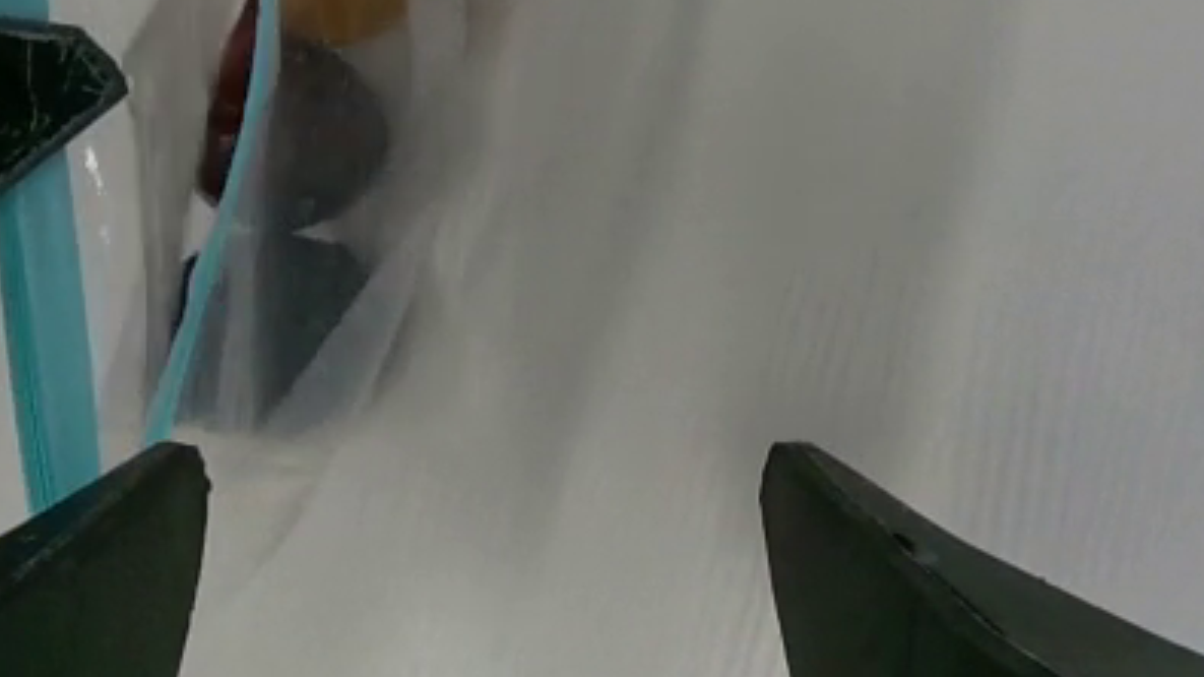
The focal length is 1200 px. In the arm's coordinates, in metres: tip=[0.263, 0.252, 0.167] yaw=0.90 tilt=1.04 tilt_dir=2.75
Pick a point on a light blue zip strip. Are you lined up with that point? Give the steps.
Light blue zip strip: at (68, 446)
Spot straight below the gripper: (759, 451)
Offset right in the image: about -0.213 m
Offset up in the image: about 0.000 m
Image right, in the arm's axes = (cos(yaw), sin(yaw)) = (cos(0.90), sin(0.90)) = (0.622, 0.783)
Image up, in the arm's axes = (-sin(yaw), cos(yaw)) = (-0.783, 0.622)
Move = offset right * image right + offset up * image up = -0.213 * (0.622, 0.783) + 0.000 * (-0.783, 0.622) = (-0.132, -0.167) m
Target = tip + move = (0.263, 0.252) + (-0.132, -0.167) = (0.131, 0.085) m
Length of the move = sqrt((-0.132)^2 + (-0.167)^2) = 0.213 m
Lined up (within 0.02 m)? 0.213 >= 0.02, so no
